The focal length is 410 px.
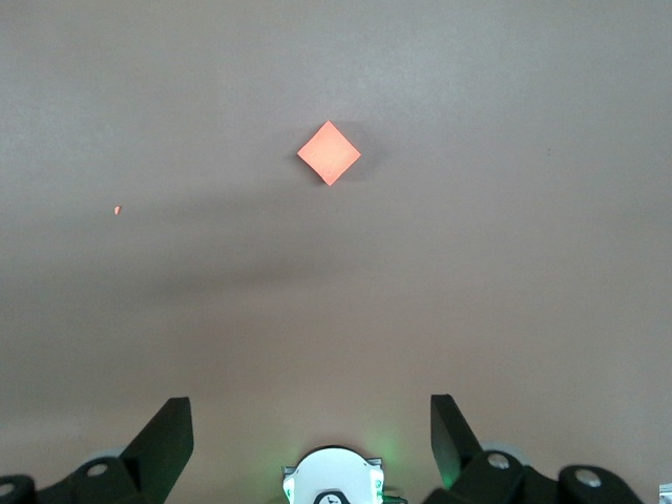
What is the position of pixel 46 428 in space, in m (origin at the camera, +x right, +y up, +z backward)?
(-0.521, -0.313, -0.718)

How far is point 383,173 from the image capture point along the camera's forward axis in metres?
0.603

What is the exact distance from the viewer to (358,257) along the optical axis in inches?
25.21

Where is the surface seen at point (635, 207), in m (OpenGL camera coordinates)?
(0.462, 0.072, -0.625)

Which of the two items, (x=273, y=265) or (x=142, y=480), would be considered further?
(x=273, y=265)

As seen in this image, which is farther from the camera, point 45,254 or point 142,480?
point 45,254

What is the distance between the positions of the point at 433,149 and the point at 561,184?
20.6 centimetres

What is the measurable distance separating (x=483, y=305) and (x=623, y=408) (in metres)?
0.351

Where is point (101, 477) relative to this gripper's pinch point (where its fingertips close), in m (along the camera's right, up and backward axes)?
(-0.048, 0.004, 0.064)

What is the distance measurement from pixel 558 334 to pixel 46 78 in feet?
2.863

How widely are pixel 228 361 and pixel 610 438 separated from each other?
719 millimetres

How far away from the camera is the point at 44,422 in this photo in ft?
2.342

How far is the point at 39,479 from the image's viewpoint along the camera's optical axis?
0.750 metres

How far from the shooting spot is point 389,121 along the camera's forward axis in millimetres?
581

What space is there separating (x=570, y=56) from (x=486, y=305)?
384 millimetres

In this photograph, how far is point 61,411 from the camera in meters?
0.708

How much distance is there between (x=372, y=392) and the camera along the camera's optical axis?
2.339 ft

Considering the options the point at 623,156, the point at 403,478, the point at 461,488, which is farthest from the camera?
the point at 403,478

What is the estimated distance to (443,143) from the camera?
59.2cm

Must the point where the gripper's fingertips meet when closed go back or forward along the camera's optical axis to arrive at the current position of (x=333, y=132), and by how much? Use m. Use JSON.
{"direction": "forward", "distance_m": 0.366}

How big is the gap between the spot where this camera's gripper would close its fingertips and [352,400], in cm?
58.9

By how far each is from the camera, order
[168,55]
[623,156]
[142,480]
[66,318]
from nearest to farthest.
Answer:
[142,480] < [168,55] < [623,156] < [66,318]

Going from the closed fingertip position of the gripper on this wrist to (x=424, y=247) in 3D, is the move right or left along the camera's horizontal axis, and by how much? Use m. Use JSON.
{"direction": "right", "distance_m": 0.146}

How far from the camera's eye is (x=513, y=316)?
67.6 centimetres

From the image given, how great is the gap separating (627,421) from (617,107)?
562 millimetres

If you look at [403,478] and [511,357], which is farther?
[403,478]

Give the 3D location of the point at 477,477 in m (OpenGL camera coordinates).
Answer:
(0.034, -0.054, -0.098)
